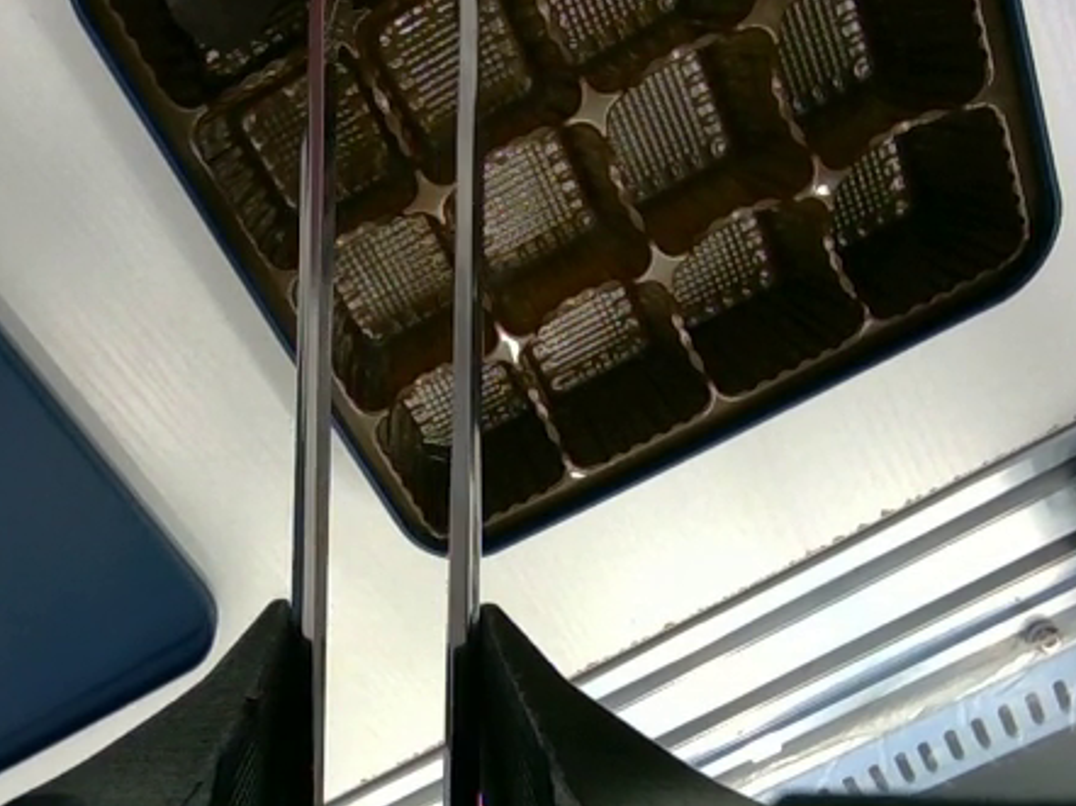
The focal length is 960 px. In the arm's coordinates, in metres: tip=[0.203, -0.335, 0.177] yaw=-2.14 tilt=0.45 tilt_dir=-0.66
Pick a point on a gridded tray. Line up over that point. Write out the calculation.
Gridded tray: at (768, 166)
Spot straight below the gripper: (367, 403)
Error right in the image ≈ 0.103 m
Error up in the image ≈ 0.058 m
Image right, in the arm's axes = (cos(yaw), sin(yaw)) = (cos(-2.14), sin(-2.14)) = (-0.539, -0.842)
Image up, in the arm's axes = (-sin(yaw), cos(yaw)) = (0.842, -0.539)
Move = error right × image right + error up × image up = 0.103 × (-0.539, -0.842) + 0.058 × (0.842, -0.539) = (-0.007, -0.118) m
New position = tip + move = (0.203, -0.335) + (-0.007, -0.118) = (0.196, -0.453) m
Length of the move = √((-0.007)² + (-0.118)²) = 0.118 m
Already lined up (within 0.02 m)? 0.118 ≥ 0.02, so no
